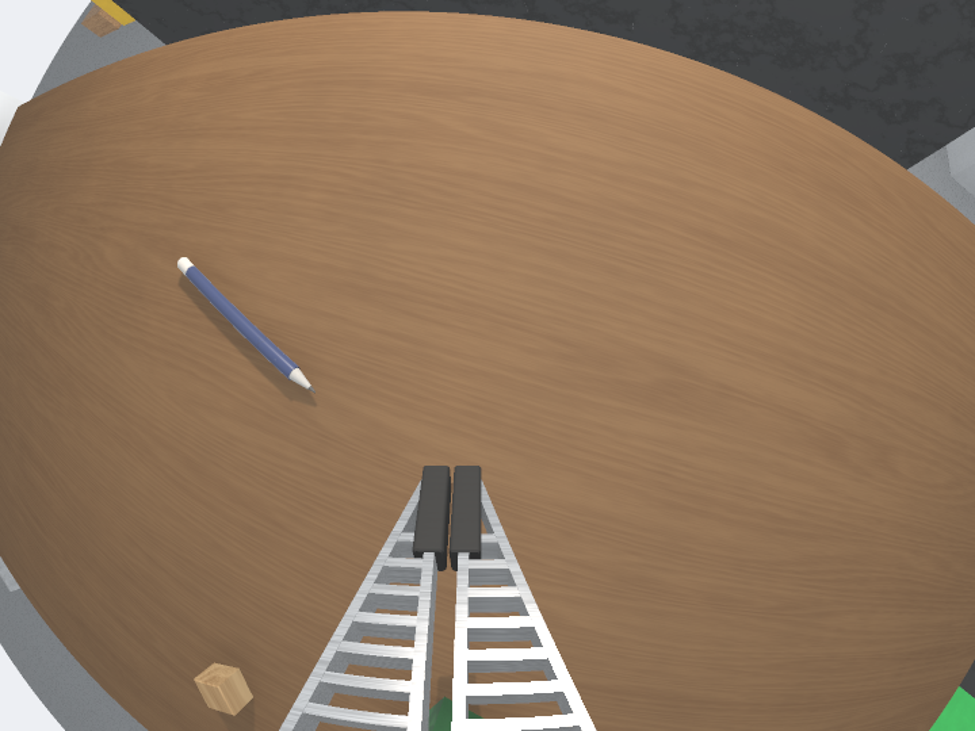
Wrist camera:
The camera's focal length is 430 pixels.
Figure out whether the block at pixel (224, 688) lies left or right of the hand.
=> Left, I think.
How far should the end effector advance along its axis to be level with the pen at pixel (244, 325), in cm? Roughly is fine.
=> Approx. 9 centimeters.
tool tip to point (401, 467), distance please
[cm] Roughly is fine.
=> About 8 centimeters straight-line.
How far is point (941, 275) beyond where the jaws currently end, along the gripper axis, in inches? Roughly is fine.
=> Approx. 3 inches.
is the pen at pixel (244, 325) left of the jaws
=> yes
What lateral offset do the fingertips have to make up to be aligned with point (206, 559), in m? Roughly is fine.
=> 0.17 meters left to line up with point (206, 559).
